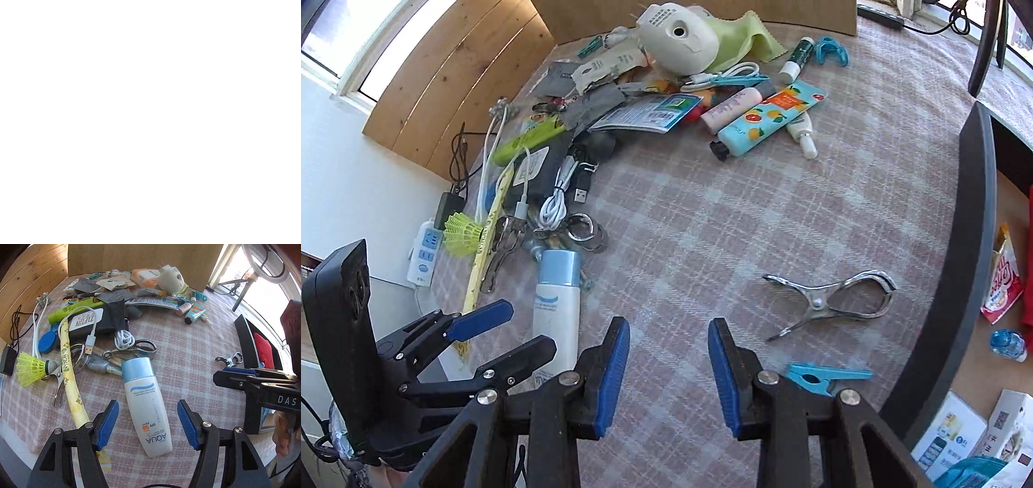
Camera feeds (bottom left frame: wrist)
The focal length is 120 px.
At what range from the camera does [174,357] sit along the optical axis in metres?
0.19

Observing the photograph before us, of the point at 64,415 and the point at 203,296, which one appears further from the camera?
the point at 203,296

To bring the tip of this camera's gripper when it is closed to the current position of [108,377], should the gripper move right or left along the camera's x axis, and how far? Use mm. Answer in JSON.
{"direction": "left", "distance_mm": 60}

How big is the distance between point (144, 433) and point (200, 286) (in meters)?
0.45

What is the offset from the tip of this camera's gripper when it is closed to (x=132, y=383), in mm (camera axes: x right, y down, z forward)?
(-20, -20, 9)

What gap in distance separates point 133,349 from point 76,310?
14.2 centimetres

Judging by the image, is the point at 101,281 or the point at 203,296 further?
the point at 203,296

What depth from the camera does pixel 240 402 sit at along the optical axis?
0.614 feet

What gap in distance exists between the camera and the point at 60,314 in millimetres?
158

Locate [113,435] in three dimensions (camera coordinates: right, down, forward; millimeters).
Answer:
(-50, 90, 138)

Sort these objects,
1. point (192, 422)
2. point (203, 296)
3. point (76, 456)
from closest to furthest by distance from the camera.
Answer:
1. point (192, 422)
2. point (76, 456)
3. point (203, 296)

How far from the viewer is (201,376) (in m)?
0.19

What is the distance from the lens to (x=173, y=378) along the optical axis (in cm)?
18.1

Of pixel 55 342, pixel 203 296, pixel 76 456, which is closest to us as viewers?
pixel 76 456

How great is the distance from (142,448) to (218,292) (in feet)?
1.77

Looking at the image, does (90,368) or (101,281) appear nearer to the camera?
(90,368)

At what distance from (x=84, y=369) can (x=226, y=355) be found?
11.41 inches

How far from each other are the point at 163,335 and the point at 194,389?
0.362 feet

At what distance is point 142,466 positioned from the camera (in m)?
0.13

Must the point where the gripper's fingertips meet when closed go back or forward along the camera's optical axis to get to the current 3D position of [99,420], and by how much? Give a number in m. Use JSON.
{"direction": "back", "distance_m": 0.050}

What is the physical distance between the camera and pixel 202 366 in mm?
198

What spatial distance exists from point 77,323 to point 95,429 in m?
0.18

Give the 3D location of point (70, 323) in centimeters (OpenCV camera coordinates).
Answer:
(-14.3, -8.7, 16.2)

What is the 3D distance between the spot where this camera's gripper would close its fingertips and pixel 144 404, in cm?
0.8

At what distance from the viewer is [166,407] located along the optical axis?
0.16 metres

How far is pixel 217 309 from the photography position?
0.28 meters

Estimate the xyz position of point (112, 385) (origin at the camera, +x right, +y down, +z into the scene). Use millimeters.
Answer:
(-53, 21, 162)
